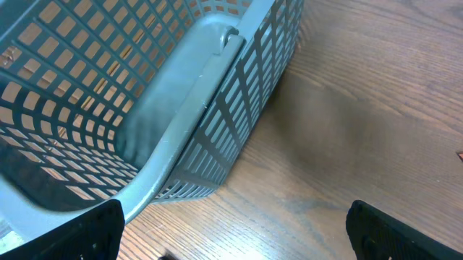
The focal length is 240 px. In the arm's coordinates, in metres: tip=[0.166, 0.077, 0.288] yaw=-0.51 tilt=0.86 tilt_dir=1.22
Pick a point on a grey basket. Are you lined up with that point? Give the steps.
Grey basket: pixel (139, 78)
Where the gripper would land if it went straight down: (266, 223)
Error right in the picture ≈ -0.224 m
Error up in the picture ≈ 0.254 m
Picture right, in the arm's axes = (cos(yaw), sin(yaw)) = (cos(-0.51), sin(-0.51)) = (0.873, -0.488)
Picture up, in the arm's axes = (-sin(yaw), cos(yaw)) = (0.488, 0.873)
Move = error right × picture right + error up × picture up = -0.224 × (0.873, -0.488) + 0.254 × (0.488, 0.873) = (-0.072, 0.331) m
New position = tip + move = (0.166, 0.077) + (-0.072, 0.331) = (0.094, 0.408) m
Length of the move = √((-0.072)² + 0.331²) = 0.339 m
Lined up (within 0.02 m)? 0.339 ≥ 0.02, so no
